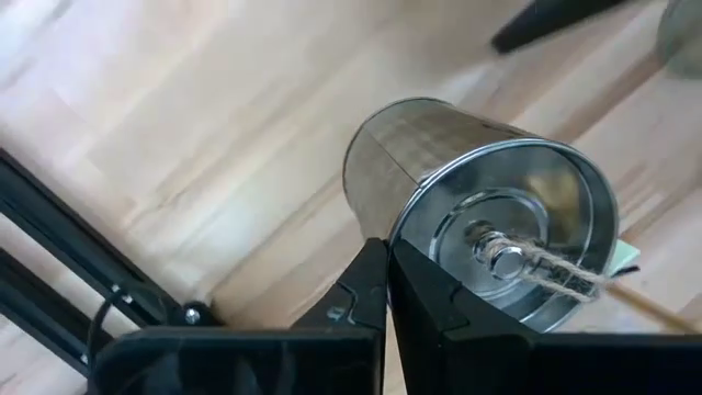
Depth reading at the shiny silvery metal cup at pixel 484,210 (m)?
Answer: 0.122 metres
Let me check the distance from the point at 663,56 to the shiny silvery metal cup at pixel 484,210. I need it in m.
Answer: 0.317 metres
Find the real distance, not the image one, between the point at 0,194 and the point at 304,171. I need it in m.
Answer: 0.225 metres
